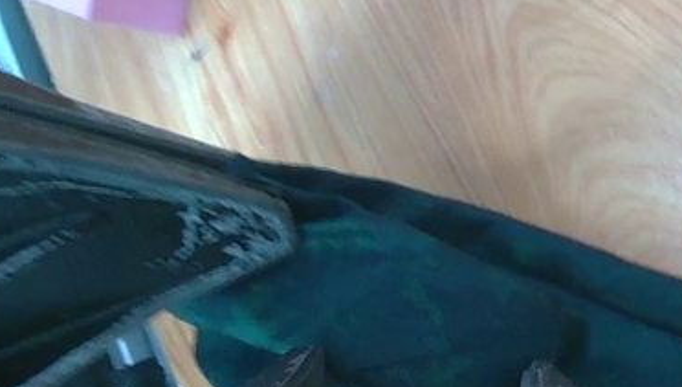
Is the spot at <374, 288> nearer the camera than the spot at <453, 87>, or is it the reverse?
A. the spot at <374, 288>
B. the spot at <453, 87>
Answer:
A. the spot at <374, 288>
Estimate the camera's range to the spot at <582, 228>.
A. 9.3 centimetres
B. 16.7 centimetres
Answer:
B. 16.7 centimetres
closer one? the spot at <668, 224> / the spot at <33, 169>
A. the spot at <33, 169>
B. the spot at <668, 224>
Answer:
A. the spot at <33, 169>
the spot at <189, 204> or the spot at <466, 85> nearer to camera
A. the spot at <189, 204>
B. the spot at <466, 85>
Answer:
A. the spot at <189, 204>
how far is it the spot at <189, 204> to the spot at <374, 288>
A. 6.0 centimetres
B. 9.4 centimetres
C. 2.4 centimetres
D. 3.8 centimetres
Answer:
D. 3.8 centimetres
